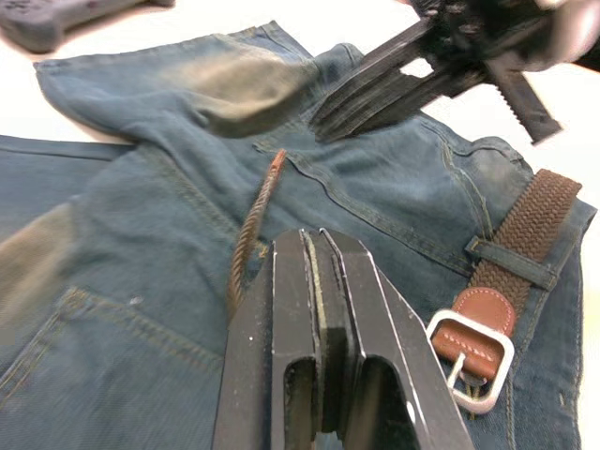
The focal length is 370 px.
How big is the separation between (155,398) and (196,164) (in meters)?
0.172

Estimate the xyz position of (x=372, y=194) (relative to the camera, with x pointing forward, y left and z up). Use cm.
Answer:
(27.9, -5.5, 2.2)

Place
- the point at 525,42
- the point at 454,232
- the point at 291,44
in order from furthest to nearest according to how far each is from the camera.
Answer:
the point at 291,44 > the point at 454,232 > the point at 525,42

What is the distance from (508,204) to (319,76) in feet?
0.791

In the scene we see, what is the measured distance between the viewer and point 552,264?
241 millimetres

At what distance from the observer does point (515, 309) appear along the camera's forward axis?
221mm

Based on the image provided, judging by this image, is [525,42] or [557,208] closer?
[525,42]

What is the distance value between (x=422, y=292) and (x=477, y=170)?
0.460 ft

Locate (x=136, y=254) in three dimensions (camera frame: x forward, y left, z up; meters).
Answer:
(0.240, 0.107, -0.020)

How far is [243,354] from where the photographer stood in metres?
0.059

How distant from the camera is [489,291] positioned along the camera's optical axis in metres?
0.229

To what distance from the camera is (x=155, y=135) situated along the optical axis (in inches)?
12.46

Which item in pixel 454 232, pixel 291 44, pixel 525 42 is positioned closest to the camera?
pixel 525 42

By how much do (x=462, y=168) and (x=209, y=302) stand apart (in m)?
0.232

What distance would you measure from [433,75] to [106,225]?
226mm

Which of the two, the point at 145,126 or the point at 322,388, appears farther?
the point at 145,126

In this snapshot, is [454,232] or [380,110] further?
[454,232]

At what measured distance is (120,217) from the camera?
26.0 centimetres

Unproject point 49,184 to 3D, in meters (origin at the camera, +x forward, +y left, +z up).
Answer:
(0.288, 0.197, 0.031)

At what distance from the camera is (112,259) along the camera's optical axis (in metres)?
0.239

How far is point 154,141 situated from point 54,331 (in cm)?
16.8

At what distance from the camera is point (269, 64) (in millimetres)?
426

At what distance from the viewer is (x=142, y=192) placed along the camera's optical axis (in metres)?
0.274
